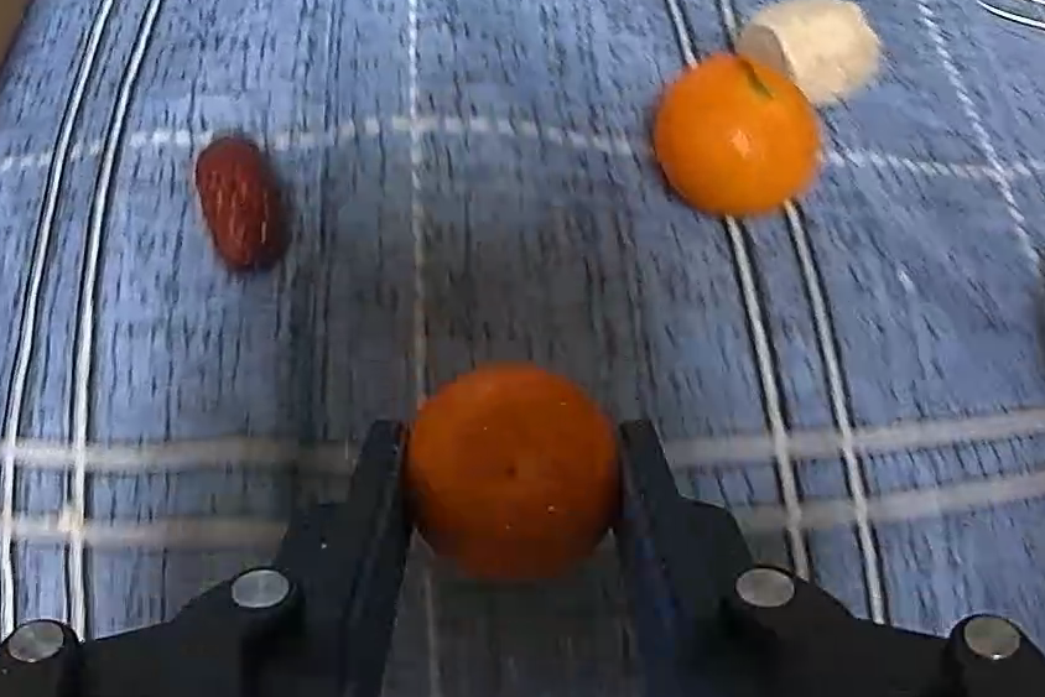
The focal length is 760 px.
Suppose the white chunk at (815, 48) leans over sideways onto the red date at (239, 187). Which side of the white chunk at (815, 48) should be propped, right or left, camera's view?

left

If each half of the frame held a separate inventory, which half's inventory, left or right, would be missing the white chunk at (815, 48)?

left

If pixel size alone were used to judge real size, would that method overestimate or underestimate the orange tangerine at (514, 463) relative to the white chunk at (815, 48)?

overestimate

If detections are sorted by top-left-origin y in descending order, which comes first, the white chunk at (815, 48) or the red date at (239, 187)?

the red date

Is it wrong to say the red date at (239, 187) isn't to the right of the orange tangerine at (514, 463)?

no

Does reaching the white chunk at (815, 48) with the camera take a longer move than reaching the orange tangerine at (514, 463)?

yes

